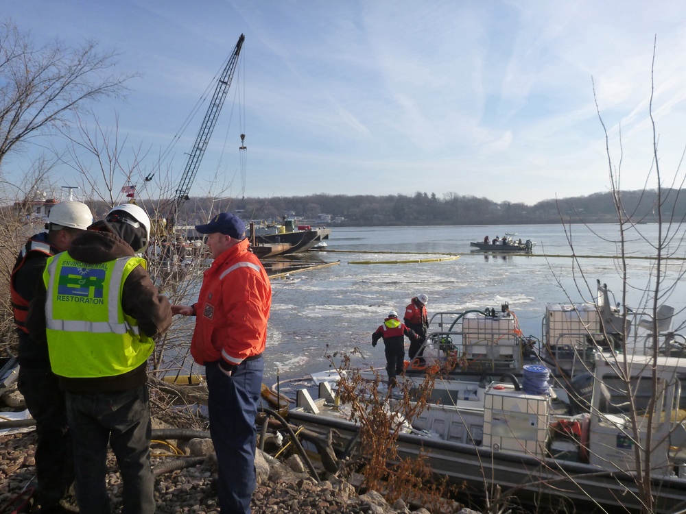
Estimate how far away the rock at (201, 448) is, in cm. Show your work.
Endpoints: (187, 447), (213, 447)
Actual size ≈ 20.3 cm
Size in pixels = 213 − 187 = 26 px
Focal length ≈ 510 px
Distance from the camera = focal length × actual size / size in pixels = 510 × 20.3 / 26 = 398.2 cm
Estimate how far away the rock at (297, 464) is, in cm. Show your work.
Endpoints: (291, 454), (301, 473)
Actual size ≈ 18.7 cm
Size in pixels = √((301 − 291)² + (473 − 454)²) = 21 px
Distance from the camera = focal length × actual size / size in pixels = 510 × 18.7 / 21 = 454.1 cm
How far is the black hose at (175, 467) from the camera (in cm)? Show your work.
Endpoints: (152, 471), (205, 457)
Actual size ≈ 37.5 cm
Size in pixels = √((205 − 152)² + (471 − 457)²) = 55 px
Distance from the camera = focal length × actual size / size in pixels = 510 × 37.5 / 55 = 347.7 cm
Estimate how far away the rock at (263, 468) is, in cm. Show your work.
Endpoints: (258, 448), (262, 482)
Actual size ≈ 24.8 cm
Size in pixels = √((262 − 258)² + (482 − 448)²) = 34 px
Distance from the camera = focal length × actual size / size in pixels = 510 × 24.8 / 34 = 372.0 cm
